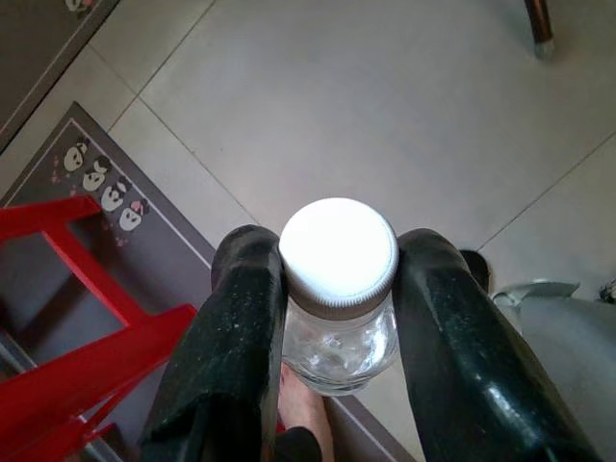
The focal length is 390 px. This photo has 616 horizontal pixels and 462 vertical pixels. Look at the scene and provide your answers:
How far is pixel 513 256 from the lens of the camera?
58.9cm

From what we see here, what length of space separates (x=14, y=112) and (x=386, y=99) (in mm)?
689

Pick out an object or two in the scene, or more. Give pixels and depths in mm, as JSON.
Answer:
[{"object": "white screw cap", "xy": [339, 280], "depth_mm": 83}]

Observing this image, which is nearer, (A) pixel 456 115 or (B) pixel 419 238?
(B) pixel 419 238

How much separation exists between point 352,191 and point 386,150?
8.2 cm

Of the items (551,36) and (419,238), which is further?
(551,36)

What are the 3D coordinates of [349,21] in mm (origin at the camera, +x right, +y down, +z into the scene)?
(58, -330, 606)

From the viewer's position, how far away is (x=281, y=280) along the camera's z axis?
79 mm

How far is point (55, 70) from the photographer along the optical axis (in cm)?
70.5

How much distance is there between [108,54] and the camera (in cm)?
68.7

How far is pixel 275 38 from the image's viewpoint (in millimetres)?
631

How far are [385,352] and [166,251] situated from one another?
655 mm

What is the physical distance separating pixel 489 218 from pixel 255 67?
44.5 centimetres

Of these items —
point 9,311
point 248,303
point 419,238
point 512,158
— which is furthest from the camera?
point 9,311

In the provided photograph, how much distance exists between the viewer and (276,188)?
0.652 m

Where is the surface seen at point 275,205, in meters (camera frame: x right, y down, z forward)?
(-0.062, -0.044, 0.655)

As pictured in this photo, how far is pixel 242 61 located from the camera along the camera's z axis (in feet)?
2.119

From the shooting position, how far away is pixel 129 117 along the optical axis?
69.1 centimetres
